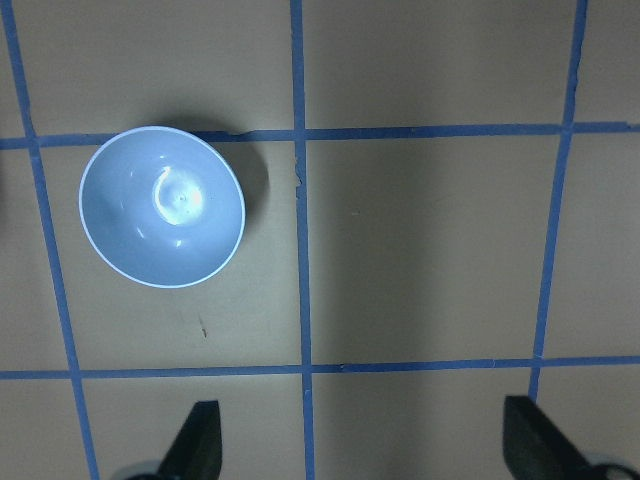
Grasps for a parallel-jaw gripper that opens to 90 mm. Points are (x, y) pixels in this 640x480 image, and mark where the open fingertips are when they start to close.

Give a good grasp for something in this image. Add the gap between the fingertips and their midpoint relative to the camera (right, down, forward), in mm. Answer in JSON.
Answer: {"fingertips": [[115, 126], [163, 191]], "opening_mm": 65, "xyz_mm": [-157, -71, 399]}

